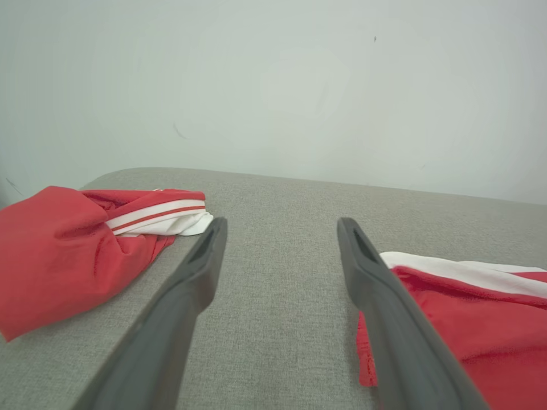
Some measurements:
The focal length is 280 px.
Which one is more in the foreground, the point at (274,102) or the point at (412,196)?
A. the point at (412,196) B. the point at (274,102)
A. the point at (412,196)
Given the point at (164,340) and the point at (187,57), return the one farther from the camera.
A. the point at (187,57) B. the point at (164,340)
A. the point at (187,57)
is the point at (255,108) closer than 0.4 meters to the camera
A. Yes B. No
B. No
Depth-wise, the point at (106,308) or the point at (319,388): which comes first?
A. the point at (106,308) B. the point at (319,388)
B. the point at (319,388)
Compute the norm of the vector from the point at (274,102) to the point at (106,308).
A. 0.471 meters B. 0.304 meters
A. 0.471 meters
